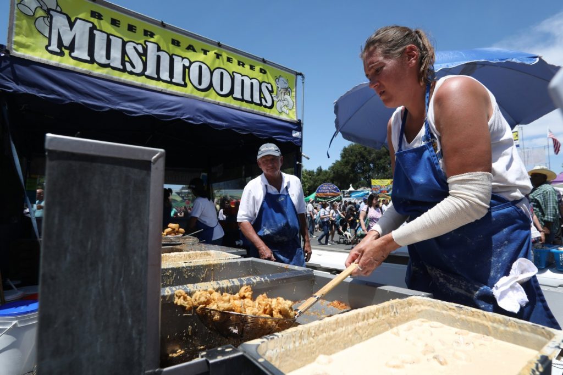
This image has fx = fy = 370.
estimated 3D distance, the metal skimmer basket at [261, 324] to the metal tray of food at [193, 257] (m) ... 1.28
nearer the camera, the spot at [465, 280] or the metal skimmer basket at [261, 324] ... metal skimmer basket at [261, 324]
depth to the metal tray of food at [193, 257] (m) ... 2.19
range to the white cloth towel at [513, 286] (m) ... 1.10
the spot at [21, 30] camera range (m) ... 2.45
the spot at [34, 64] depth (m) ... 2.44
